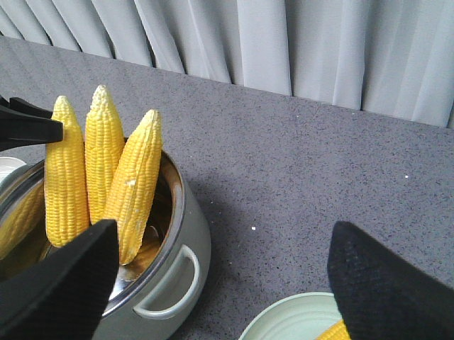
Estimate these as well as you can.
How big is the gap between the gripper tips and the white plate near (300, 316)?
It measures 30.6 cm.

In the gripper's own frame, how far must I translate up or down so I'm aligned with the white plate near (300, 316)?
In the gripper frame, the vertical correction needed to align with the white plate near (300, 316) is 22.5 cm down.

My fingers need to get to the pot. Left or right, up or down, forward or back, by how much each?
It's 6.2 cm left, 15.4 cm down and 15.2 cm forward.

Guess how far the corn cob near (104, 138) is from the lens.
Approximately 39.2 cm.

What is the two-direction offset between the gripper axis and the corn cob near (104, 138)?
The alignment correction needed for the corn cob near (104, 138) in gripper coordinates is 13.4 cm left and 4.8 cm down.

